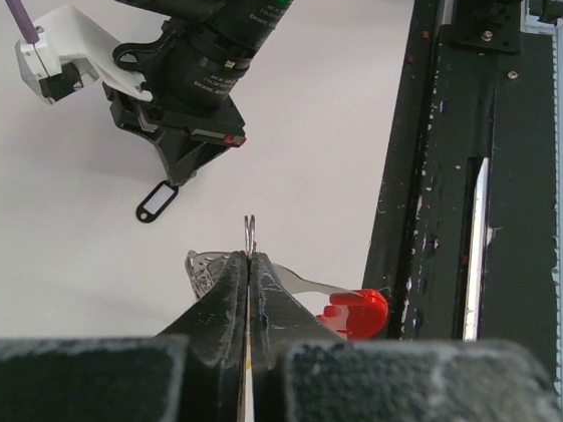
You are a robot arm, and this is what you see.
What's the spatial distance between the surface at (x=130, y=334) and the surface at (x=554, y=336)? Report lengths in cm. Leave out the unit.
34.0
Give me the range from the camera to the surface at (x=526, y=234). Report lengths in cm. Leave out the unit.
38.9
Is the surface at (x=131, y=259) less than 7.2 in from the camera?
nope
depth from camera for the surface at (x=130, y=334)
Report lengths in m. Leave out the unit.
0.349
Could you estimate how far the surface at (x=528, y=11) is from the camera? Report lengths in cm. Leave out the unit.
50.4
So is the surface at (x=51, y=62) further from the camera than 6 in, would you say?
yep
